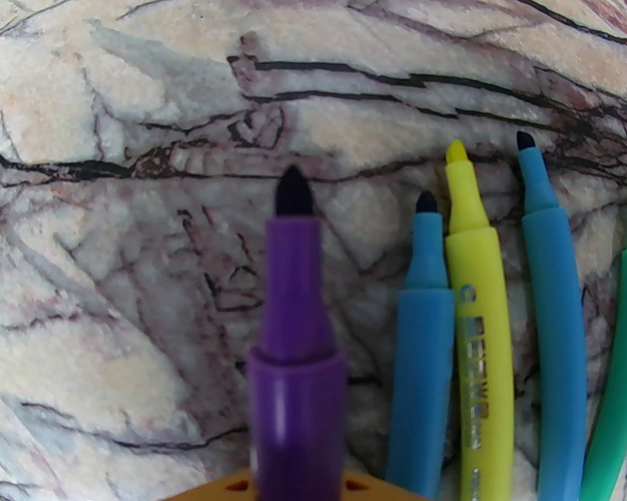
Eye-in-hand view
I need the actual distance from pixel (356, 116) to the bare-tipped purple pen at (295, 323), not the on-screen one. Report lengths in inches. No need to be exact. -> about 3 inches
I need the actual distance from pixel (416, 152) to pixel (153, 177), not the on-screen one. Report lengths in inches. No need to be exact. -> about 3 inches
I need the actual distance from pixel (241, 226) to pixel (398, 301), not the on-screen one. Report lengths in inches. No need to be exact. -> about 2 inches
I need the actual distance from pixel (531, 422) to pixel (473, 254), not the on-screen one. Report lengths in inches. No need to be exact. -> about 2 inches
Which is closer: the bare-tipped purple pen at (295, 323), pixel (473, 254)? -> the bare-tipped purple pen at (295, 323)
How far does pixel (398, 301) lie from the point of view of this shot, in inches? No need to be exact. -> about 4 inches
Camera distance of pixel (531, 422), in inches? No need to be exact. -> about 4 inches
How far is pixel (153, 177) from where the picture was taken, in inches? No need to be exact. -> about 4 inches
